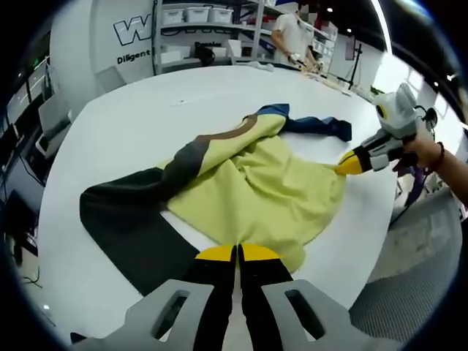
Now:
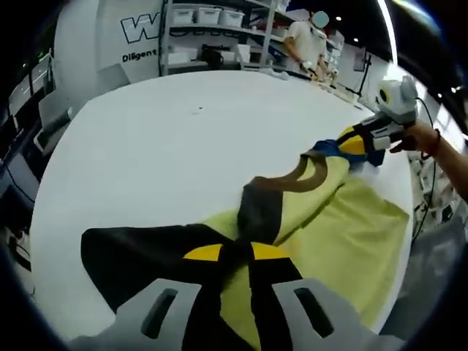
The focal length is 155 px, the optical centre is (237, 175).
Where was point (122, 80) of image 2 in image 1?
[118, 81]
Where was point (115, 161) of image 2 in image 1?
[114, 145]
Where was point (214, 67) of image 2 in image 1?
[206, 64]
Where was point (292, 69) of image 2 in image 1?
[280, 61]
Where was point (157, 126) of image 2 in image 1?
[147, 118]
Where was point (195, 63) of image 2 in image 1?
[188, 60]
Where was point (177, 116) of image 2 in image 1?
[163, 109]
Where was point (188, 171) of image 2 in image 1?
[166, 146]
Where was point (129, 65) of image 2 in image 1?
[124, 66]
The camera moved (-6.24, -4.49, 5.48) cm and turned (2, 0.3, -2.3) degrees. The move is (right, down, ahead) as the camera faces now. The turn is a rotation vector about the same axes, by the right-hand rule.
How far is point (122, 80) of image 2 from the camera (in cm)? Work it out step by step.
In image 1: (118, 81)
Lens distortion: too large to triangulate
Estimated depth ≈ 115.4 cm
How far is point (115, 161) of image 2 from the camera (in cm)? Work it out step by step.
In image 1: (114, 145)
Lens distortion: too large to triangulate
Estimated depth ≈ 21.0 cm
